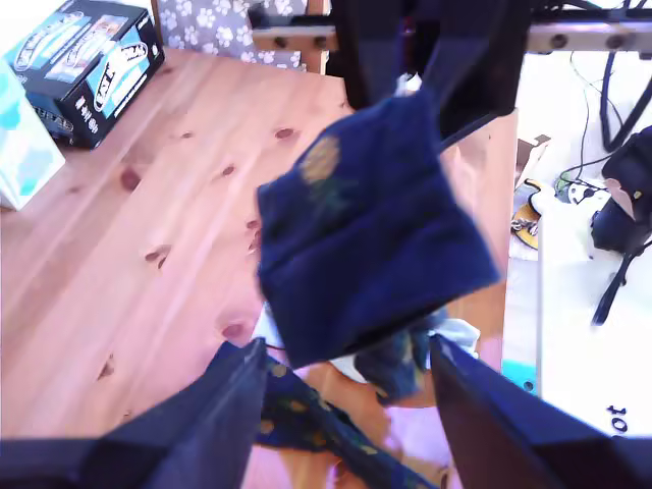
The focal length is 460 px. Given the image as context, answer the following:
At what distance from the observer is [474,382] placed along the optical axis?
100mm

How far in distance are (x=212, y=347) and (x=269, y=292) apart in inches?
15.88

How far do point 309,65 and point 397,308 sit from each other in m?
0.78

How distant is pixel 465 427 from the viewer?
4.11 inches

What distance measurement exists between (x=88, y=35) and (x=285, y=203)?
2.338 ft

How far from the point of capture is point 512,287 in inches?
55.40

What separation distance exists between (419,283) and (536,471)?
5.0cm

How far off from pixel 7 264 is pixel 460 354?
0.63m

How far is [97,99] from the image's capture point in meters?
0.66

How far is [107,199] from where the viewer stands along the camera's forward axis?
627 millimetres

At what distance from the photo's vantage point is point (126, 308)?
0.54m

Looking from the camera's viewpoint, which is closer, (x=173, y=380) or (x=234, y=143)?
(x=173, y=380)

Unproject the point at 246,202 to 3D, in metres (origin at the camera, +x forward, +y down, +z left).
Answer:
(0.626, -0.065, 0.118)

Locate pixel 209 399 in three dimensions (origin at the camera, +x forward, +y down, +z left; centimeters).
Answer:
(9.4, 3.0, 2.5)

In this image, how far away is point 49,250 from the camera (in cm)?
58.1

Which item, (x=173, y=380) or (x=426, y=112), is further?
(x=173, y=380)

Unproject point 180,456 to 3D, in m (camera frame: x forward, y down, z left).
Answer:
(0.079, 0.035, 0.026)

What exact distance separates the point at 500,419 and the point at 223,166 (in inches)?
24.62

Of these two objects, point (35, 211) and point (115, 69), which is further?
point (115, 69)

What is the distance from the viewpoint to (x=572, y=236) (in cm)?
58.1

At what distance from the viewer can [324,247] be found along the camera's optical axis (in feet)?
0.43

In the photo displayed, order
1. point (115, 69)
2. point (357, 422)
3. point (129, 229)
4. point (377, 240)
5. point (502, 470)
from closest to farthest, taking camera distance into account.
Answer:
point (502, 470) → point (377, 240) → point (357, 422) → point (129, 229) → point (115, 69)

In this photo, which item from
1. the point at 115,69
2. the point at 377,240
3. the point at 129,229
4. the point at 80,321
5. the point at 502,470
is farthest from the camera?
the point at 115,69
